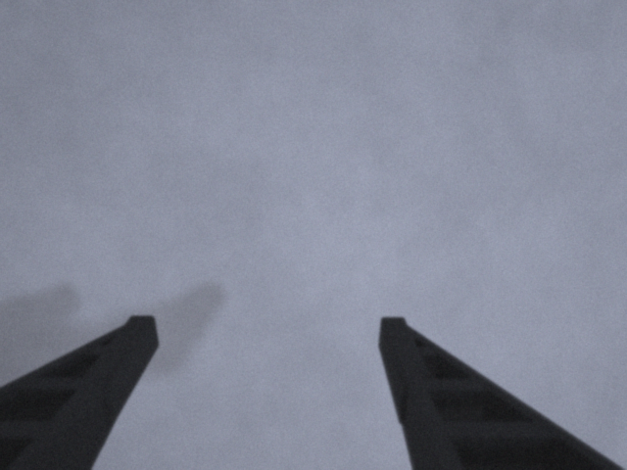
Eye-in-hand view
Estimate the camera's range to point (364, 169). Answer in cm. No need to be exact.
19 centimeters
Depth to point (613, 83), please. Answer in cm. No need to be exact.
22 centimeters
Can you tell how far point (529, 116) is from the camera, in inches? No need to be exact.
8 inches
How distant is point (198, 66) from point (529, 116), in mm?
174 millimeters
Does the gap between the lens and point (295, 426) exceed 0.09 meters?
Yes
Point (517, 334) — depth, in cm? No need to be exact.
21 centimeters
